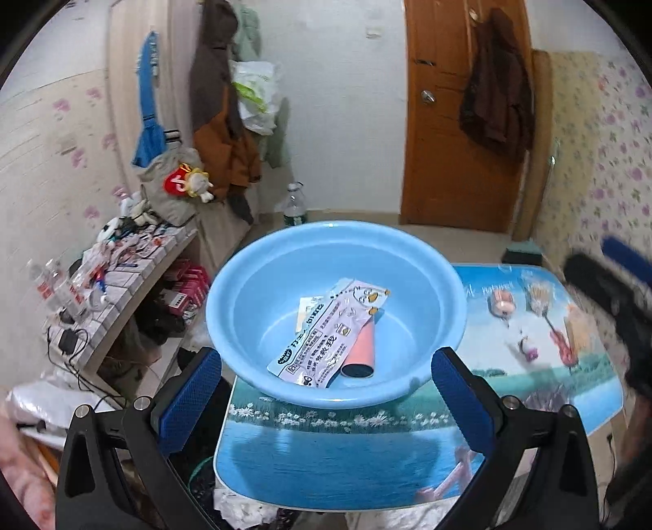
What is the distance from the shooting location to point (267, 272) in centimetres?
32.0

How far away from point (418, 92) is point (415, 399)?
158.4 centimetres

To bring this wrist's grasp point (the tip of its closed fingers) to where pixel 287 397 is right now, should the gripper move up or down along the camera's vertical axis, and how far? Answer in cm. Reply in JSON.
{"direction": "down", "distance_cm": 4.4}

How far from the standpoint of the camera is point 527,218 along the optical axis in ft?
4.264

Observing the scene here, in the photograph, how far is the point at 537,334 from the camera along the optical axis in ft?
0.898

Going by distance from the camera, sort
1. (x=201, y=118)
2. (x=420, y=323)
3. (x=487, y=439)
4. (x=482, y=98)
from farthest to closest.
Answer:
(x=482, y=98) > (x=201, y=118) > (x=420, y=323) > (x=487, y=439)

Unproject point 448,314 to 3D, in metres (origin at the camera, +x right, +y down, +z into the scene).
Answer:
(0.116, 0.037, 0.215)

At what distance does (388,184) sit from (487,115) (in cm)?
81.7

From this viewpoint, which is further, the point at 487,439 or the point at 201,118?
the point at 201,118

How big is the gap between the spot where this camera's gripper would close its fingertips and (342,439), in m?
0.143

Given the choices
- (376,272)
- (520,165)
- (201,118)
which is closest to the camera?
(376,272)

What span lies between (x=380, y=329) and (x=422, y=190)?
4.889 ft

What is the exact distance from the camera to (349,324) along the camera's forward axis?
27.1cm

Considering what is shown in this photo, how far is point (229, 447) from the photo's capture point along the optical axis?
19.5 centimetres

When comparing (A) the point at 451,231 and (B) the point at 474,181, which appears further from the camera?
(A) the point at 451,231

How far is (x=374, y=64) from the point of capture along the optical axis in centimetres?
105.7

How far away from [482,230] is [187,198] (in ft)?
6.268

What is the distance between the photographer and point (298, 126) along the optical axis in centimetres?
136.8

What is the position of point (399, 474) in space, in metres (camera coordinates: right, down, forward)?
(0.068, 0.181, 0.168)

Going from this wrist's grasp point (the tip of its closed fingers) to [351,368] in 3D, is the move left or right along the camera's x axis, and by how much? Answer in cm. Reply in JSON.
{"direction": "right", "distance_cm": 2.7}

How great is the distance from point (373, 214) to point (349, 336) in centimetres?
154.2

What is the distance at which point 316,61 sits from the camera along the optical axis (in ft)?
3.542

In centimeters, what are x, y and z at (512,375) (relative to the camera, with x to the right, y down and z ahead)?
(23.4, 12.4, 23.2)

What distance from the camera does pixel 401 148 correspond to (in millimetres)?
1387

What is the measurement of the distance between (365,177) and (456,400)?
1.637 meters

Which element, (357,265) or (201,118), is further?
(201,118)

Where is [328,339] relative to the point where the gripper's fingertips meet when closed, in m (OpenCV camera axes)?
(0.003, 0.033, 0.133)
